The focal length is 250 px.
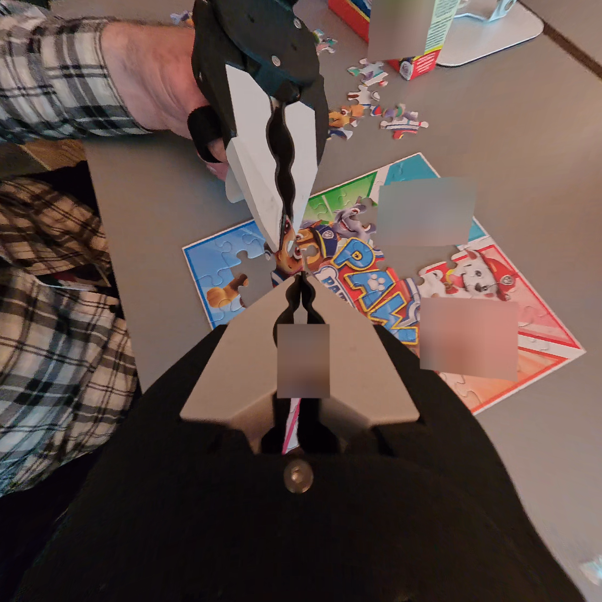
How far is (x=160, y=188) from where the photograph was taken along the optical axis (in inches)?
10.27

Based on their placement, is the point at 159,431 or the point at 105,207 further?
the point at 105,207

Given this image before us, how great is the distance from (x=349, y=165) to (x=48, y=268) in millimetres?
333

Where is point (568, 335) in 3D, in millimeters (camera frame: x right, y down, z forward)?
(218, 28, 206)

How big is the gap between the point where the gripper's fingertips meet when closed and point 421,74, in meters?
0.34

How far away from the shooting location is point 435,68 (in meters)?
0.31

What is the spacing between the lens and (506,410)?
18.9cm

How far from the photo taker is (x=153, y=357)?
8.18 inches

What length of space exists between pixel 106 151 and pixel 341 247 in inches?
10.95

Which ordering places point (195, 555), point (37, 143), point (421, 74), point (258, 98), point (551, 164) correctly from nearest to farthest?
point (195, 555) < point (258, 98) < point (551, 164) < point (421, 74) < point (37, 143)

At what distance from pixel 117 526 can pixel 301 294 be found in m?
0.10

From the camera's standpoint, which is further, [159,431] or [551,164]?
[551,164]

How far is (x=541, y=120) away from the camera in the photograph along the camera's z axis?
0.28 metres

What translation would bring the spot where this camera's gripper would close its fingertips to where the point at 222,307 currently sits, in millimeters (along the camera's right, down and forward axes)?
(-69, 20, 68)

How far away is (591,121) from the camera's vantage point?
27.9 centimetres

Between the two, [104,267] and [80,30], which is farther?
[104,267]

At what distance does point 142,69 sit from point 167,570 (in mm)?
284

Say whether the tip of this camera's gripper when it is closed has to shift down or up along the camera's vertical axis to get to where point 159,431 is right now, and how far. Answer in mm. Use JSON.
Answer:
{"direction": "down", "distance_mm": 46}

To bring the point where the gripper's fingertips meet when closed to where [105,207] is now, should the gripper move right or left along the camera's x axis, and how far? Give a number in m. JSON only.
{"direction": "left", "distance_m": 0.198}

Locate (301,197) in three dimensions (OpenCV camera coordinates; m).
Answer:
(0.000, -0.066, 0.162)

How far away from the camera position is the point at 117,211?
0.25 m

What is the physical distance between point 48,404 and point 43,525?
19.3cm

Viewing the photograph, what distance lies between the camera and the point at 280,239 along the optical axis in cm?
15.6

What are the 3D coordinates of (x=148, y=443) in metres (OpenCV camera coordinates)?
(-0.035, 0.033, 0.058)

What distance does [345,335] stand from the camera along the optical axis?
91 mm

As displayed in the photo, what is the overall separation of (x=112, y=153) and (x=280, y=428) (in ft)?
1.09

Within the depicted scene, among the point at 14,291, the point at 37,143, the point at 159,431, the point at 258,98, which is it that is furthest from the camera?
the point at 37,143
